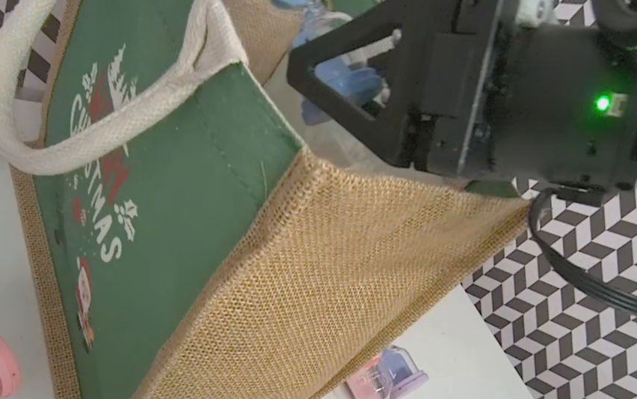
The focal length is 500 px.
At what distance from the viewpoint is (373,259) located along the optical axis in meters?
0.22

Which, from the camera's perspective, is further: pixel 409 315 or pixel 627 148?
pixel 409 315

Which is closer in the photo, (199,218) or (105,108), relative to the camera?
(199,218)

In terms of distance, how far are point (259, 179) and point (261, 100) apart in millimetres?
25

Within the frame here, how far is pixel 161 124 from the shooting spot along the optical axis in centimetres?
21.2

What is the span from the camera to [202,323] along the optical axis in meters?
0.20

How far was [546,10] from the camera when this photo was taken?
0.717ft

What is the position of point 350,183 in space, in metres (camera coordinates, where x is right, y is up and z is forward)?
(0.009, 0.004, 0.172)

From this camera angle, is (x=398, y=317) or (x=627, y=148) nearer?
(x=627, y=148)

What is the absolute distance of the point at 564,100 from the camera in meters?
0.20

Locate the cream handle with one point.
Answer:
(60, 159)

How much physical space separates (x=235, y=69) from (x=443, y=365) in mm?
466

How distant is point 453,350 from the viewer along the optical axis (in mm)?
589

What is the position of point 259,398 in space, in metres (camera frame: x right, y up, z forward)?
(-0.035, -0.107, 0.276)

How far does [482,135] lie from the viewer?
8.37 inches

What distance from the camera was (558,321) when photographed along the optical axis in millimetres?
694

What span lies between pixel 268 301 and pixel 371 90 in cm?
10.2

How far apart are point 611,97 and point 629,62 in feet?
0.04
